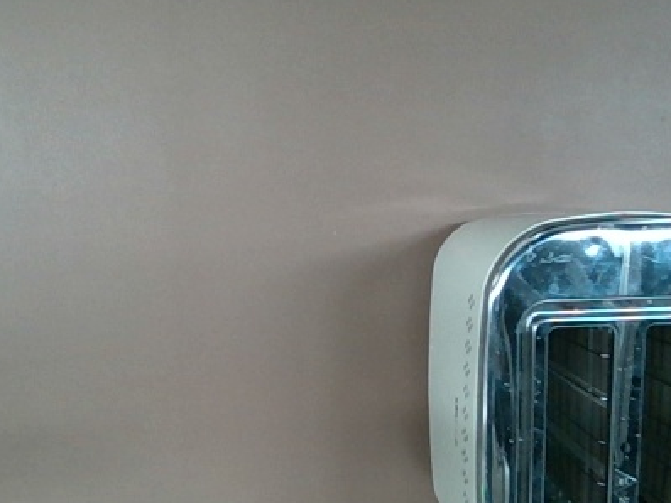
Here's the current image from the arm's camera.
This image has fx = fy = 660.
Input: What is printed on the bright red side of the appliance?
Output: The appliance's side isn't red; it is a pale off-white with small dark markings.
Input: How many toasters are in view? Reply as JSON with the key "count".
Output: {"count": 1}
Input: Please give distance of the toaster near <621, 424> from the spot at <636, 49>. Give it in inches.
Output: about 12.0 in
Input: Can you tell how far the spot at <95, 466> is from the camera, in inches?
Output: about 20.3 in
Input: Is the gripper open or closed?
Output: Can't tell; no gripper is visible.
Input: The spot at <636, 49> or the toaster near <621, 424>: which one is nearer the camera?
Output: the toaster near <621, 424>
